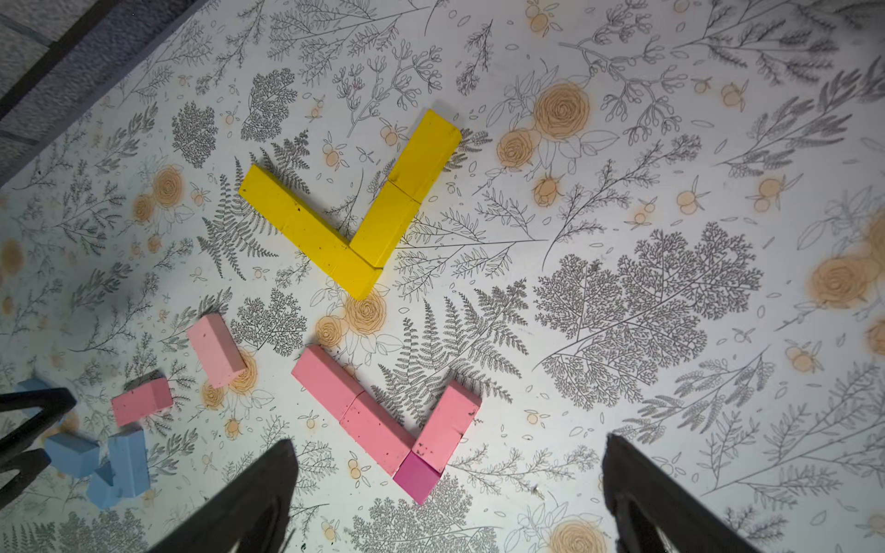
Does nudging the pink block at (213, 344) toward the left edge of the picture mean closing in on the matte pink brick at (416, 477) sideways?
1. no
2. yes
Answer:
1
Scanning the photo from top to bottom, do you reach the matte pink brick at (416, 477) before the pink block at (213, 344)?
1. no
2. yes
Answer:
1
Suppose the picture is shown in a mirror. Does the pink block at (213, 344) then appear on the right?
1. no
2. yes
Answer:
2
